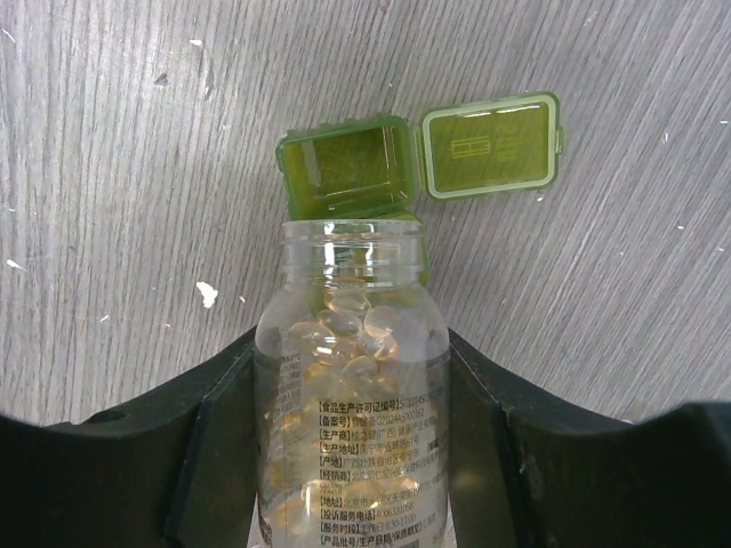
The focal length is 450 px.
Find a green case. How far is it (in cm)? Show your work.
Pixel: (348, 171)
Edges: (284, 181), (562, 133)
Size in the image = sqrt((562 - 284)^2 + (181 - 133)^2) = 282 px
Physical size ≈ 8.2 cm
Distance from the camera = focal length * physical size / size in the image = 450 * 8.2 / 282 = 13.1 cm
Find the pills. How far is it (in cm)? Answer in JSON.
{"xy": [360, 331], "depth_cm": 10.0}
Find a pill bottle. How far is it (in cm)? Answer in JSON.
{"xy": [352, 400], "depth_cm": 9.6}
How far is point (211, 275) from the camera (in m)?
0.162
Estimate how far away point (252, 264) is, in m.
0.163
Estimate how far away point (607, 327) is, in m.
0.206
